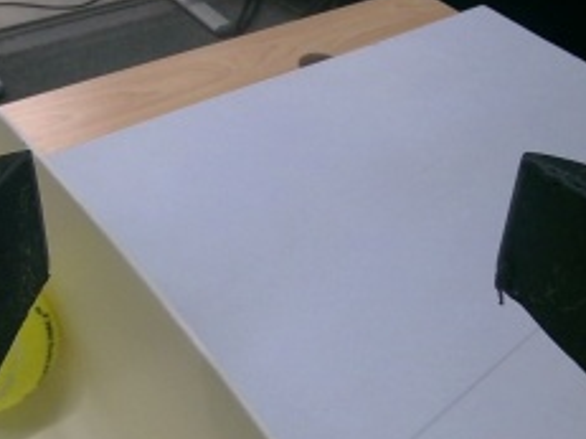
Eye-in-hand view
<question>The bin wall seen at (209, 364): more than 7.7 centimetres from the lens or not? (Y/N)</question>
<answer>Y.</answer>
<question>From where this photo was taken, how far away is the yellow ball seen at (24, 364)?</question>
<answer>Approximately 24.2 centimetres.</answer>
<question>What's the z-distance of the spot at pixel (554, 110) from the camera?</question>
<answer>Approximately 55.8 centimetres.</answer>
<question>i need the depth for the spot at pixel (72, 46)</question>
<answer>Approximately 168.5 centimetres.</answer>
<question>am i right that the spot at pixel (204, 265) is further from camera than the spot at pixel (82, 366)
(Y/N)</question>
<answer>Y.</answer>
<question>Find the depth of the spot at pixel (338, 331).</question>
<answer>Approximately 33.0 centimetres.</answer>
<question>Distance from the bin wall seen at (209, 364) to the yellow ball seen at (24, 364)?</question>
<answer>Approximately 14.4 centimetres.</answer>
<question>Camera-to-spot at pixel (69, 371) range?</question>
<answer>Approximately 26.5 centimetres.</answer>
